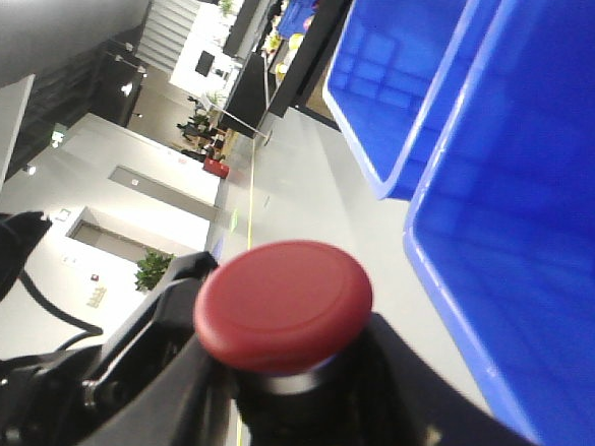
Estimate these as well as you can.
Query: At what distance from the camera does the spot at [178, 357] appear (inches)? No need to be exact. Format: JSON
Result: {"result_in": 4}
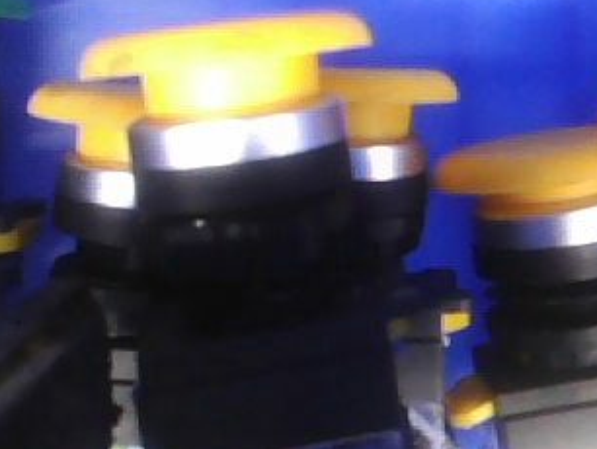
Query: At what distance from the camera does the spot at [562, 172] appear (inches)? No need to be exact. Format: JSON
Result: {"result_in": 6}
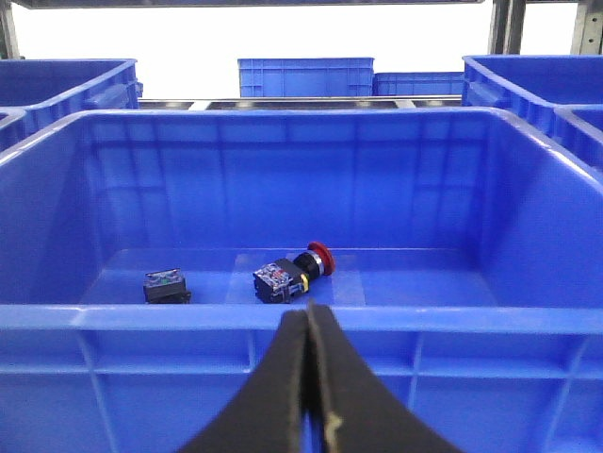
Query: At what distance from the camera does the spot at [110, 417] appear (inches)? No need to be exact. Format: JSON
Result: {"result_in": 8}
